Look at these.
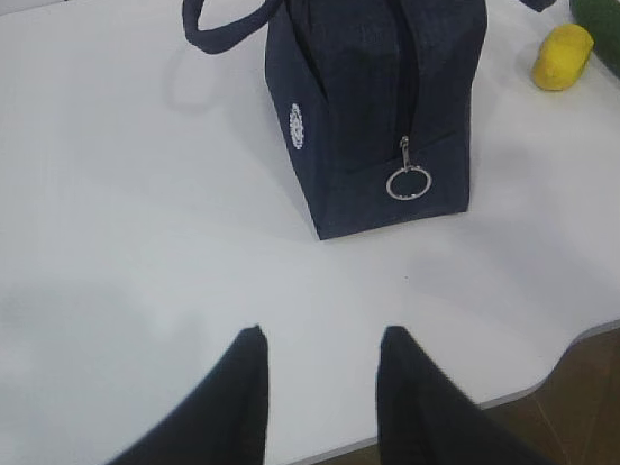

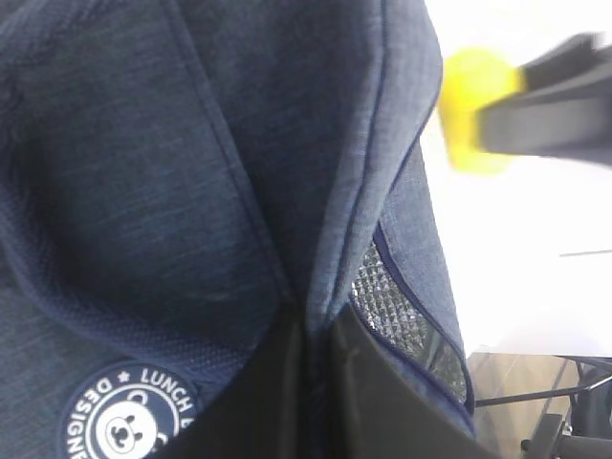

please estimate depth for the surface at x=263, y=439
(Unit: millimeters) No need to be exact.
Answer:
64 mm
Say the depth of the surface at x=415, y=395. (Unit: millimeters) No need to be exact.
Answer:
78 mm
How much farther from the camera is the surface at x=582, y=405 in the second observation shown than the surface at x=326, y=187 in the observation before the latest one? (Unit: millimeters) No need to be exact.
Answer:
1559 mm
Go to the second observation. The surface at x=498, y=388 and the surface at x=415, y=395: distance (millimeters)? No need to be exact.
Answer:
2580 mm
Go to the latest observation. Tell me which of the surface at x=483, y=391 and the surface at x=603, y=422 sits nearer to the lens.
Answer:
the surface at x=603, y=422
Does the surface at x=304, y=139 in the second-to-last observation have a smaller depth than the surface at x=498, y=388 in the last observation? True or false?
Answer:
true
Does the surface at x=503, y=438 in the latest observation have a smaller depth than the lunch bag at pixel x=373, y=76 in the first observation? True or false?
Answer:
false
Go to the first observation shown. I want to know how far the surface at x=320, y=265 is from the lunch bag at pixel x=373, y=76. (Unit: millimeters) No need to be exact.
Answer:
151 mm
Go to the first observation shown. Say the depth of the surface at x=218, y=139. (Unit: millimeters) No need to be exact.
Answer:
489 mm
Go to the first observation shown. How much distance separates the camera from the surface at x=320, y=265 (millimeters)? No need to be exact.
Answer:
405 mm
